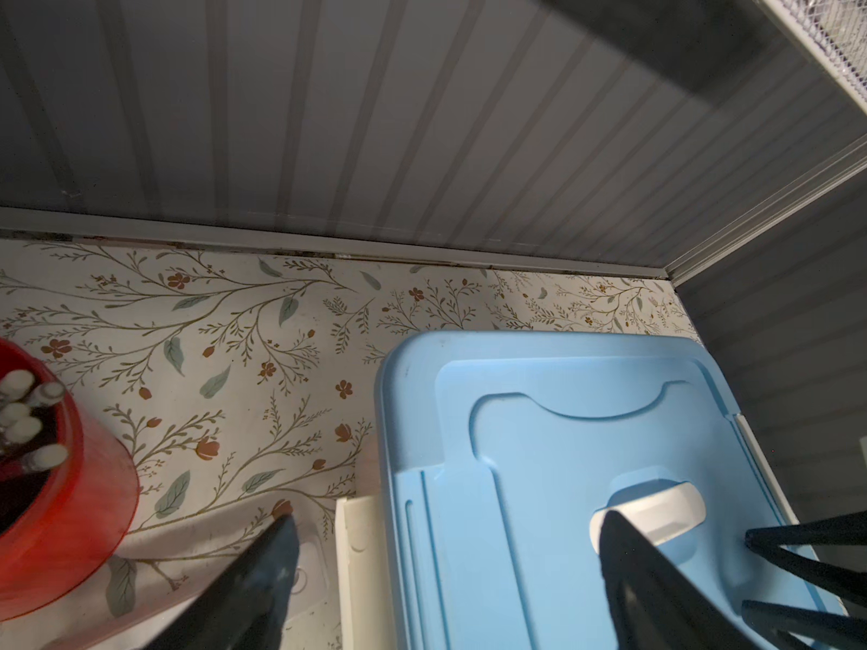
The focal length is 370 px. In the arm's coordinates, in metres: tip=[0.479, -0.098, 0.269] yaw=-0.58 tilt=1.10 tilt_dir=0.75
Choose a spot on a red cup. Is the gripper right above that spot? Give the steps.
Red cup: at (69, 478)
Where the gripper would land: (350, 558)
Error right in the picture ≈ -0.115 m
Error up in the picture ≈ 0.025 m
Picture right, in the arm's axes = (cos(yaw), sin(yaw)) = (cos(-0.58), sin(-0.58)) = (0.836, -0.548)
Picture up, in the arm's axes = (-sin(yaw), cos(yaw)) = (0.548, 0.836)
Move = error right × picture right + error up × picture up = -0.115 × (0.836, -0.548) + 0.025 × (0.548, 0.836) = (-0.082, 0.084) m
New position = tip + move = (0.479, -0.098) + (-0.082, 0.084) = (0.397, -0.014) m
Distance to move = √((-0.082)² + 0.084²) = 0.117 m
Lined up (within 0.02 m)? 0.117 ≥ 0.02, so no
